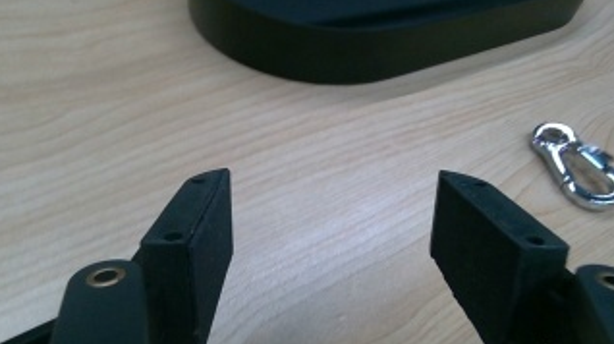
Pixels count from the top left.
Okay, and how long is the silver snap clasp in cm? I'd put the silver snap clasp at 4.7 cm.
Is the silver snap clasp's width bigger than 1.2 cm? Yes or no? yes
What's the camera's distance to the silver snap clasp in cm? Around 19.0 cm.
